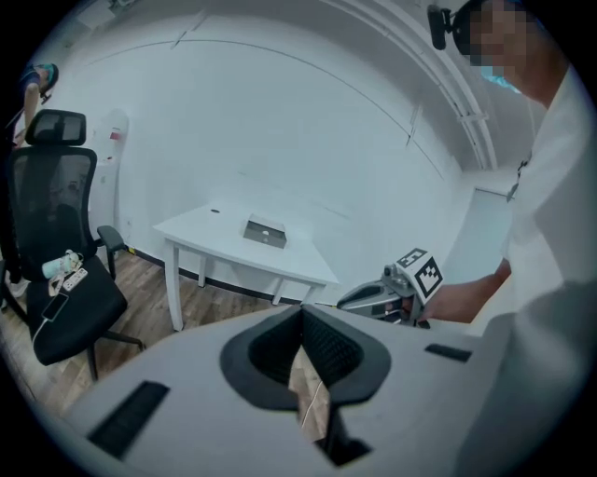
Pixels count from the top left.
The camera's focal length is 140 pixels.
What depth does the camera see the point at x=349, y=134 at?
Answer: about 949 mm
What distance is the point at x=336, y=149 from the camera at?
Answer: about 979 mm
How far apart are the point at x=336, y=149 and the point at x=267, y=170 in real space, point to point?
Answer: about 561 mm
